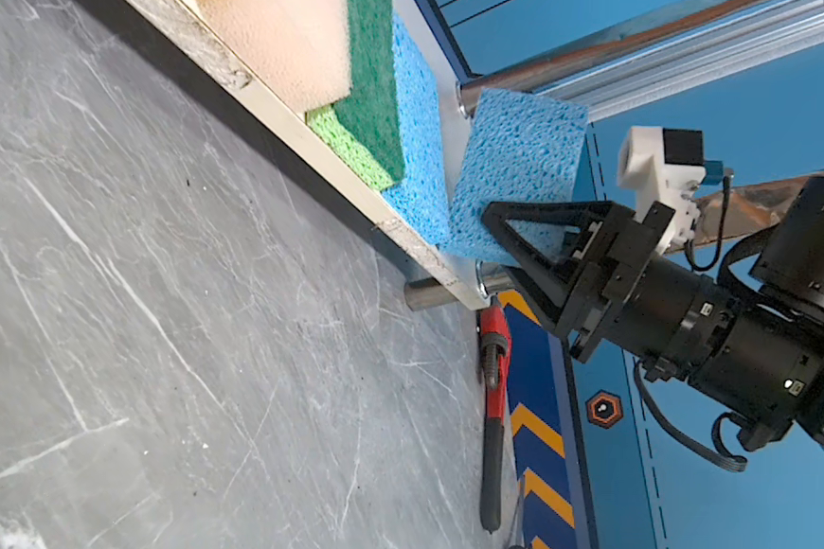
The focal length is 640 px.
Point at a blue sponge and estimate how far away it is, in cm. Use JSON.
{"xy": [525, 149], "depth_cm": 42.3}
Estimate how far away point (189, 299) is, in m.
0.290
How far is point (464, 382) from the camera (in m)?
0.623
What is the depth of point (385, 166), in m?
0.316
